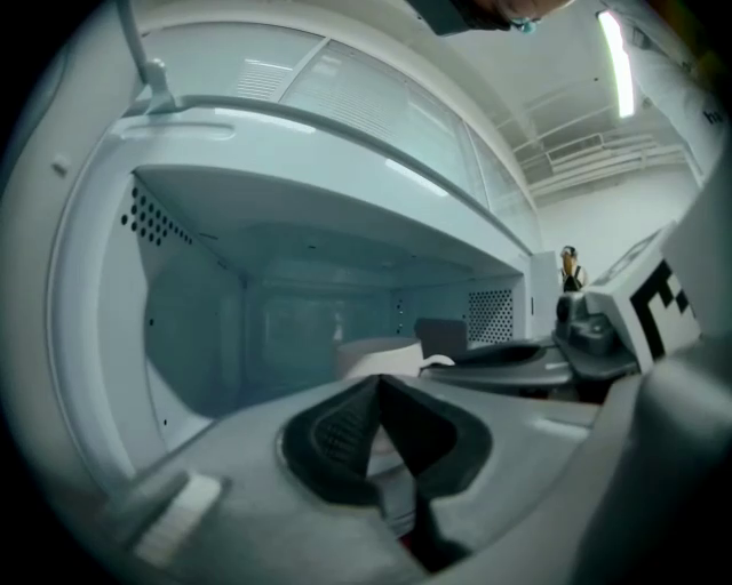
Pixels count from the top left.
the spot at pixel (484, 171) camera distance: 42.7in
line length the spot at pixel (478, 149) to the spot at pixel (467, 174): 24.7in
d(the spot at pixel (506, 161), the spot at pixel (495, 185)): 45.1in
the spot at pixel (467, 174)-the spot at pixel (478, 149) closer to camera: the spot at pixel (467, 174)
the spot at pixel (499, 200) depth: 45.9in
